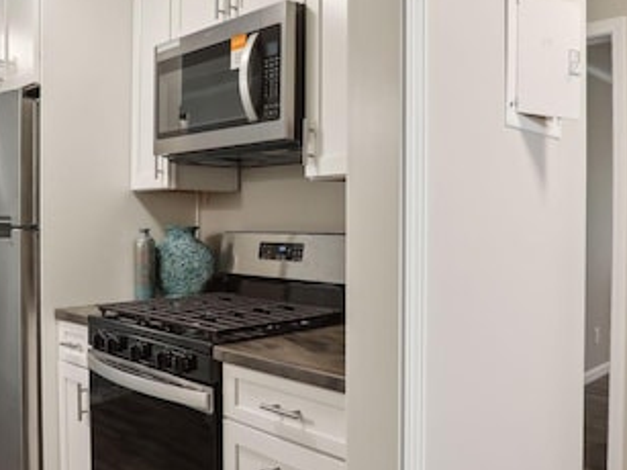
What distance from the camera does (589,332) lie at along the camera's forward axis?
4.74 meters

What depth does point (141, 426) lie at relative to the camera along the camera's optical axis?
209 centimetres

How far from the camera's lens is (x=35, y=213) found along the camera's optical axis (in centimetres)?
256

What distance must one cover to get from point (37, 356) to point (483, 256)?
6.42 ft

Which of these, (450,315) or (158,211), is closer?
(450,315)

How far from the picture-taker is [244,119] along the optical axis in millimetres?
2122

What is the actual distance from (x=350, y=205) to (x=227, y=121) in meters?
0.98

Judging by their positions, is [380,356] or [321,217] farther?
[321,217]

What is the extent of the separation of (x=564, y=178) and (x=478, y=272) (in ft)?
1.72

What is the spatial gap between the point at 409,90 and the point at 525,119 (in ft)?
1.44

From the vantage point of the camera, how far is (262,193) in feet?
9.18

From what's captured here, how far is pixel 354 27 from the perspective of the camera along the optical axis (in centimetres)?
131

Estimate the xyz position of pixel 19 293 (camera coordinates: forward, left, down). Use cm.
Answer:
(257, 112, 22)

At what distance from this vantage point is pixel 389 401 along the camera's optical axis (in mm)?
1249

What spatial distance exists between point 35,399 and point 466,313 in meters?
1.97

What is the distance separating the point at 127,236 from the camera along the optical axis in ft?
9.21

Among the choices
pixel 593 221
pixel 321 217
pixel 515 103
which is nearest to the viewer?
pixel 515 103

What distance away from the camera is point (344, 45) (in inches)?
73.5

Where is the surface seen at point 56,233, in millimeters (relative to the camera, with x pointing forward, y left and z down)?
(2592, 991, -6)

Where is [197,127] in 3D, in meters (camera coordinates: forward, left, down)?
(2.33, 0.41, -0.39)

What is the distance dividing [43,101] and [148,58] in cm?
44

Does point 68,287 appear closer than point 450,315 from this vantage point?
No

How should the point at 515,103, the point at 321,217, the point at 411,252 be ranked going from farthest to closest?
the point at 321,217, the point at 515,103, the point at 411,252
